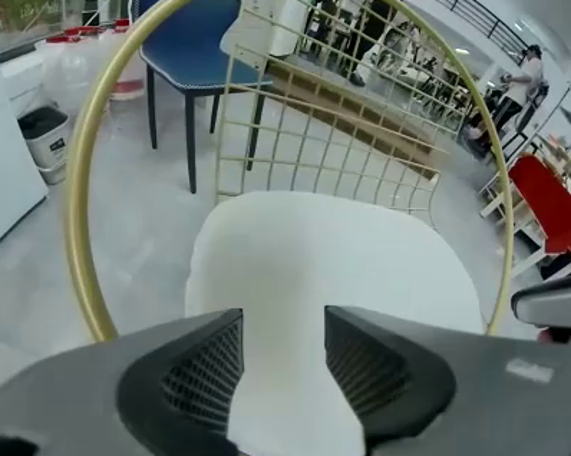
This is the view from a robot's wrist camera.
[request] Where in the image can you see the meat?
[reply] no meat visible
[request] Measure point [395, 155] to point [332, 145], straight line. Use inches. Roughly is fine. Just the number.
[reply] 25
[request] If I'm looking through this camera, how far away is point [355, 267]? Use inches. Roughly is fine. Just the number.
[reply] 11
